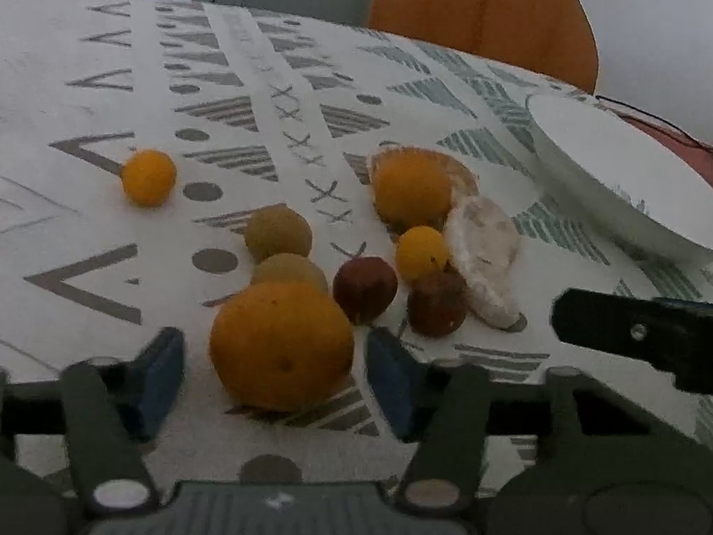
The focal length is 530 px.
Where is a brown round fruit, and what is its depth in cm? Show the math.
Position in the image: (364, 288)
Opposite edges: (346, 262), (384, 310)
Span in pixels = √((384 − 346)² + (310 − 262)²) = 61 px
Real span ≈ 2.4 cm
Distance = focal length × real span / span in pixels = 530 × 2.4 / 61 = 20.9 cm
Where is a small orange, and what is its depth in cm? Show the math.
Position in the image: (150, 172)
Opposite edges: (138, 205), (156, 150)
Span in pixels = √((156 − 138)² + (205 − 150)²) = 58 px
Real span ≈ 2.5 cm
Distance = focal length × real span / span in pixels = 530 × 2.5 / 58 = 22.8 cm
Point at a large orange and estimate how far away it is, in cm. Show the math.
Position in the image: (281, 346)
Opposite edges: (209, 347), (352, 347)
Span in pixels = 352 − 209 = 143 px
Real span ≈ 4.3 cm
Distance = focal length × real span / span in pixels = 530 × 4.3 / 143 = 15.9 cm
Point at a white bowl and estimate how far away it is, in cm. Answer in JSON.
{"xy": [641, 191], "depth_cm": 37.2}
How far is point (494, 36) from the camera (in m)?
0.84
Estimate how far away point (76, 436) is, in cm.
7.2
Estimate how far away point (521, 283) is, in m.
0.25
